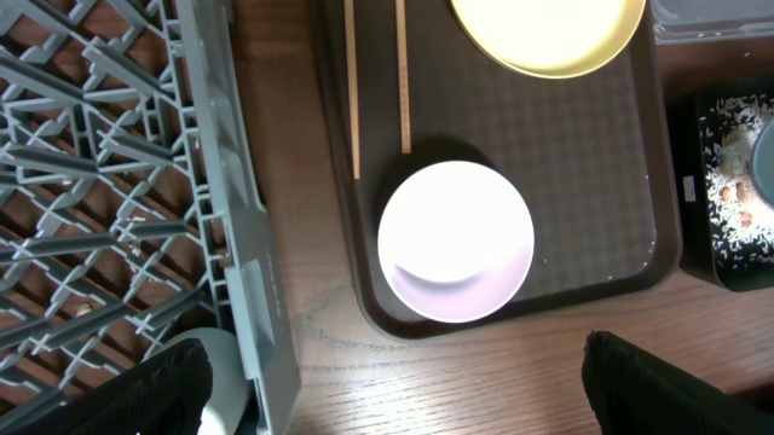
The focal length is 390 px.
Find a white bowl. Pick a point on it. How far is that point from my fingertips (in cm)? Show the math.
Where the fingertips would meet: pixel (386, 357), depth: about 9.5 cm
White bowl: pixel (455, 225), depth: about 33.4 cm
Forward = object depth - fingertip depth = 33.4 - 9.5 = 23.9 cm
Right of the fingertips: about 5.6 cm
Down from the fingertips: about -2.8 cm
Straight-line distance = sqrt(forward^2 + right^2 + down^2) = sqrt(23.9^2 + 5.6^2 + (-2.8)^2) = 24.7 cm
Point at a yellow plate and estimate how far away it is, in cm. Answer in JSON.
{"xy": [552, 38], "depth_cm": 34.9}
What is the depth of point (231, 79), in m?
0.275
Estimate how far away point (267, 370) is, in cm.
24.0
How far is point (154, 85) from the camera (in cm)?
28.5
